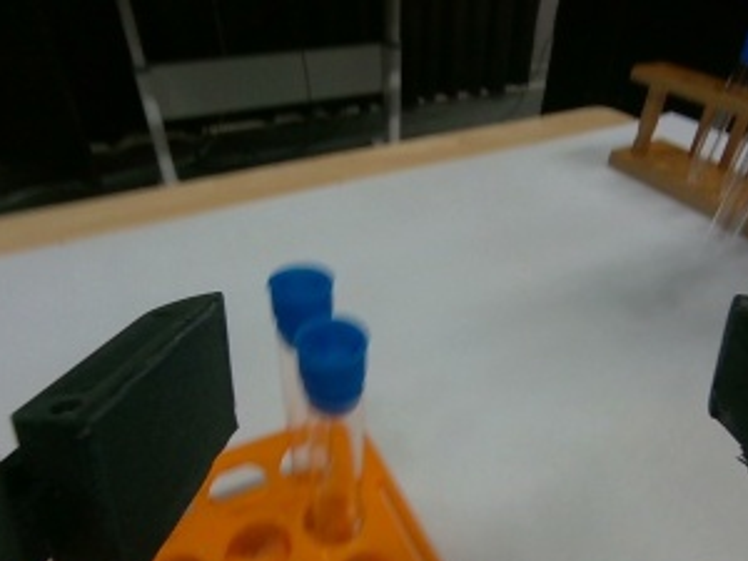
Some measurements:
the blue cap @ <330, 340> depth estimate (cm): 12.3
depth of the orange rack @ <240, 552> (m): 0.154
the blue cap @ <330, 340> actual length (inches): 0.8
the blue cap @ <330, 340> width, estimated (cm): 1.4
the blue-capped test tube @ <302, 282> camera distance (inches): 5.4
